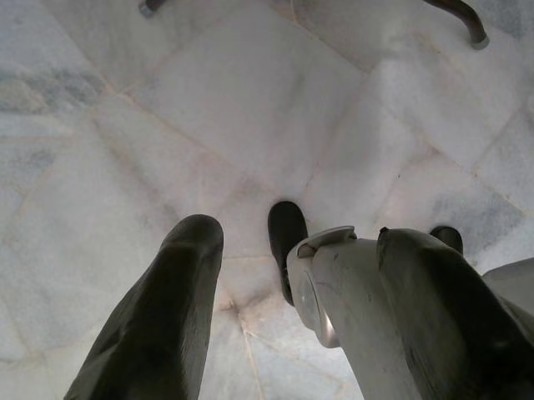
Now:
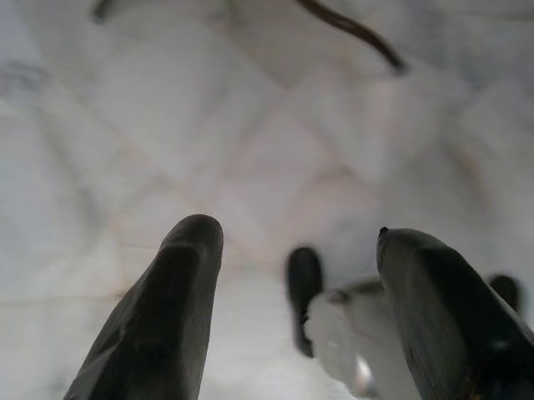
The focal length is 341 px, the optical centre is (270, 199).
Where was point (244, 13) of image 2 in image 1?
out of view
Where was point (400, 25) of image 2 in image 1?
out of view
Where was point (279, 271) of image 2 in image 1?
hidden
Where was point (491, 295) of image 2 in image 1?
on the gripper
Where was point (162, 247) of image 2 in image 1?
on the gripper
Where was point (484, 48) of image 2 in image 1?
out of view
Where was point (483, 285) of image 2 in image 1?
on the gripper
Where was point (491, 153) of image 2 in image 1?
out of view
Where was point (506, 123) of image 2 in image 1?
out of view
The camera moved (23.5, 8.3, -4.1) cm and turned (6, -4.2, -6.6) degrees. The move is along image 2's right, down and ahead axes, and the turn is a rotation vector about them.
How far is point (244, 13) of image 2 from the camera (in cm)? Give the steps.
In image 1: out of view, so can't triangulate
Depth ≈ 77.0 cm
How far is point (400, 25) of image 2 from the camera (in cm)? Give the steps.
In image 1: out of view, so can't triangulate
Depth ≈ 76.4 cm
